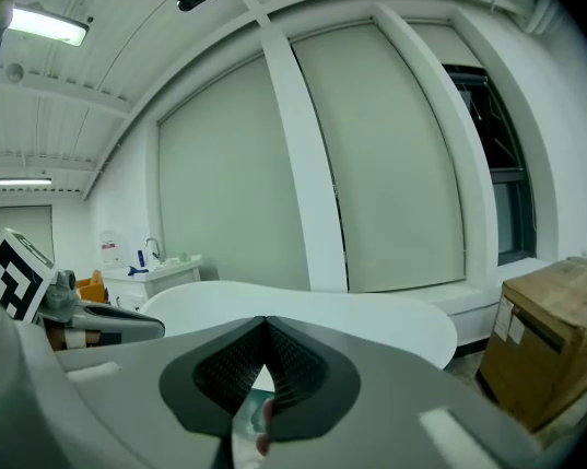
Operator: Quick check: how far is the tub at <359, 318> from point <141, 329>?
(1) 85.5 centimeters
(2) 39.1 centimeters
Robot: 1
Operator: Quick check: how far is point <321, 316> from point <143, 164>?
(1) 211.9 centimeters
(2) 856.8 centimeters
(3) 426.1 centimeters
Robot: 1
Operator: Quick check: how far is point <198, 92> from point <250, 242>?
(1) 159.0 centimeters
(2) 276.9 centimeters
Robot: 1
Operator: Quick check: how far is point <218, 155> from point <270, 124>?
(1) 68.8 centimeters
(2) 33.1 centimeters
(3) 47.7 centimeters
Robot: 3
